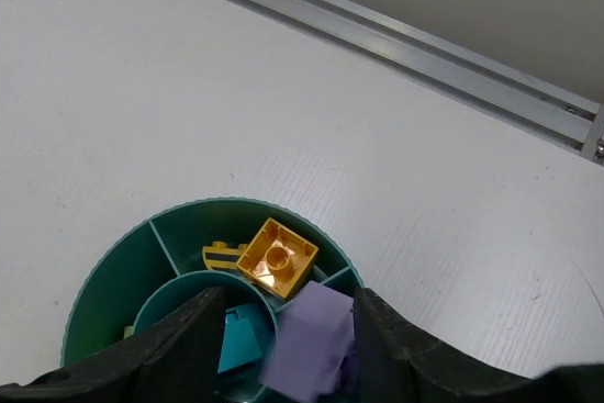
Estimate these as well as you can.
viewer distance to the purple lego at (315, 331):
7.3 in
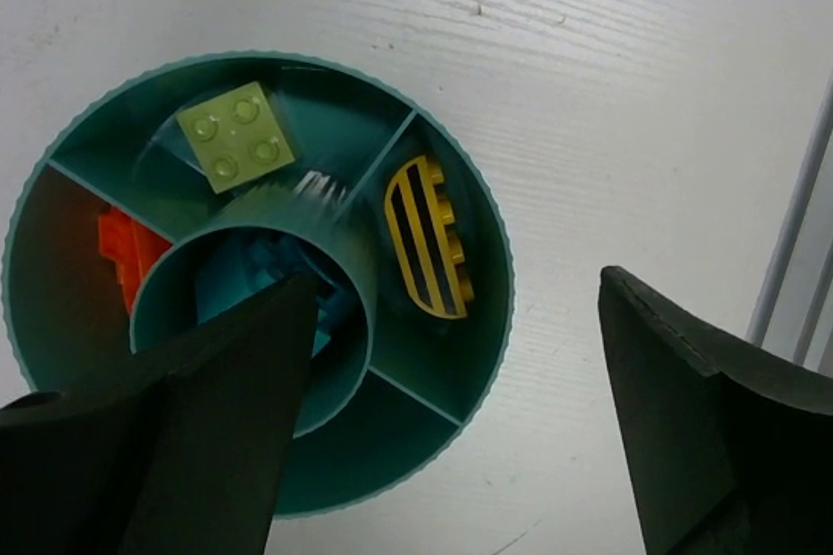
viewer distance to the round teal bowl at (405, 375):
8.0 in
